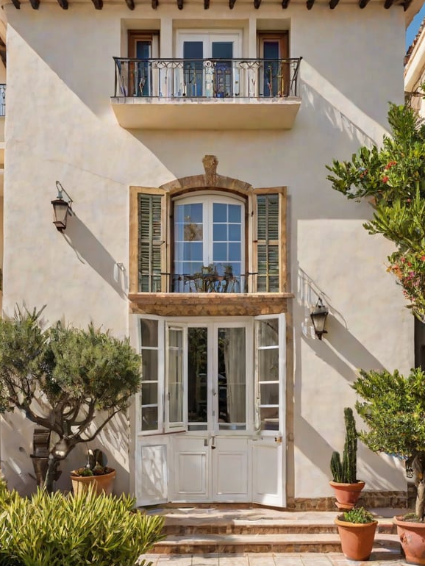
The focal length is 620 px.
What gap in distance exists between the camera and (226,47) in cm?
1042

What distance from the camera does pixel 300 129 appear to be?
1003 cm

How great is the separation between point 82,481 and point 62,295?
9.35ft

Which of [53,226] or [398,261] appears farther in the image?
[53,226]

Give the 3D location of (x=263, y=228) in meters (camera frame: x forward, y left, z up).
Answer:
(9.93, -0.82, 0.87)

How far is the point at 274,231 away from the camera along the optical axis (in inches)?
391

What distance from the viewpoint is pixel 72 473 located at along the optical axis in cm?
910

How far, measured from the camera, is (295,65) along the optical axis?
1009 centimetres

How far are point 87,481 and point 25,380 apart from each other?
5.67 ft

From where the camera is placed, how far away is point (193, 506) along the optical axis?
9.79 metres

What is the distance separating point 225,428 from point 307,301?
246 cm

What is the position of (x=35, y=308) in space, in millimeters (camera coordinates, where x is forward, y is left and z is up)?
(9637, 2743, -393)

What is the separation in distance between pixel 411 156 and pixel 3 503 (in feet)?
20.4

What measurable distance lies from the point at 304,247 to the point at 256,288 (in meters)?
1.02

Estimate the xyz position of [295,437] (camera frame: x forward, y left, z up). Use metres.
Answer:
(9.67, -1.29, -2.40)

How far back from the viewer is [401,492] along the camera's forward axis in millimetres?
9640

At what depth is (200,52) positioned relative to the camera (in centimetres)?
1041

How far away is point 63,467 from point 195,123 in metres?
5.77

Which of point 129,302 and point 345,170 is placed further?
point 129,302

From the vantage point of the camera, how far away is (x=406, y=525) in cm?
794

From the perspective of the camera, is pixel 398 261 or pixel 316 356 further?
pixel 316 356
